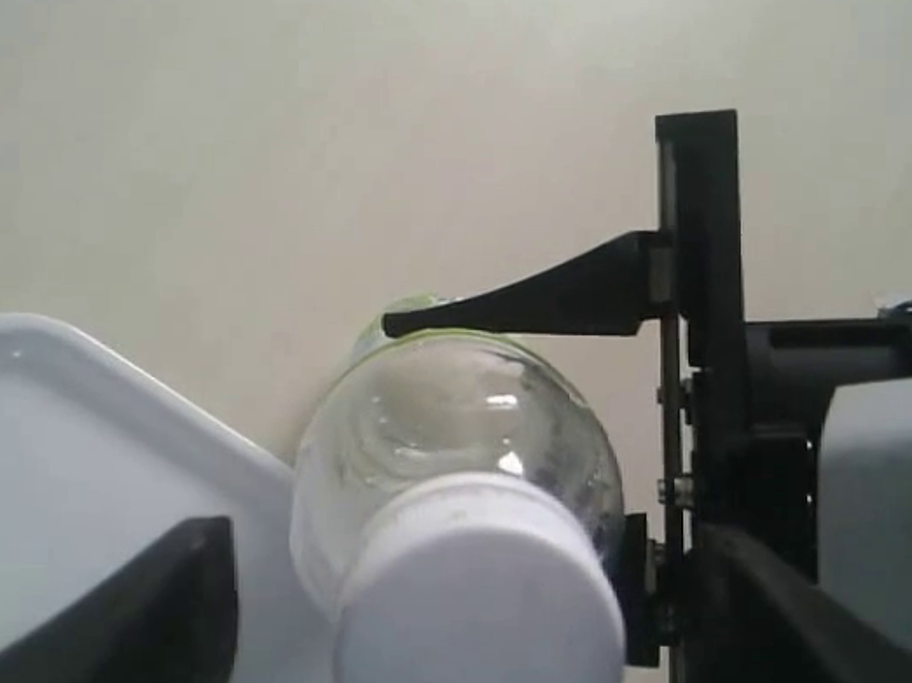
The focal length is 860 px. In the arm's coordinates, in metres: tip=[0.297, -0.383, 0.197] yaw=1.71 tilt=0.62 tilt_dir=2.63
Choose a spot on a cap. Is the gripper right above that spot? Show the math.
Cap: pixel (481, 636)
Where the gripper would land: (475, 585)
Offset right in the image ≈ -0.006 m
Offset up in the image ≈ -0.003 m
Image right, in the arm's axes = (cos(yaw), sin(yaw)) = (cos(1.71), sin(1.71)) = (-0.139, 0.990)
Image up, in the arm's axes = (-sin(yaw), cos(yaw)) = (-0.990, -0.139)
Move = offset right × image right + offset up × image up = -0.006 × (-0.139, 0.990) + (-0.003) × (-0.990, -0.139) = (0.004, -0.006) m
Goal = tip + move = (0.297, -0.383) + (0.004, -0.006) = (0.301, -0.389) m
Distance to move = √(0.004² + (-0.006)²) = 0.007 m
Lined up (within 0.02 m)? 0.007 < 0.02, so yes
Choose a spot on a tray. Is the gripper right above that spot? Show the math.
Tray: pixel (32, 449)
Where the gripper would land: (475, 585)
Offset right in the image ≈ -0.068 m
Offset up in the image ≈ 0.021 m
Image right, in the arm's axes = (cos(yaw), sin(yaw)) = (cos(1.71), sin(1.71)) = (-0.139, 0.990)
Image up, in the arm's axes = (-sin(yaw), cos(yaw)) = (-0.990, -0.139)
Move = offset right × image right + offset up × image up = -0.068 × (-0.139, 0.990) + 0.021 × (-0.990, -0.139) = (-0.011, -0.070) m
Goal = tip + move = (0.297, -0.383) + (-0.011, -0.070) = (0.286, -0.453) m
Distance to move = √((-0.011)² + (-0.070)²) = 0.071 m
Lined up (within 0.02 m)? 0.071 ≥ 0.02, so no
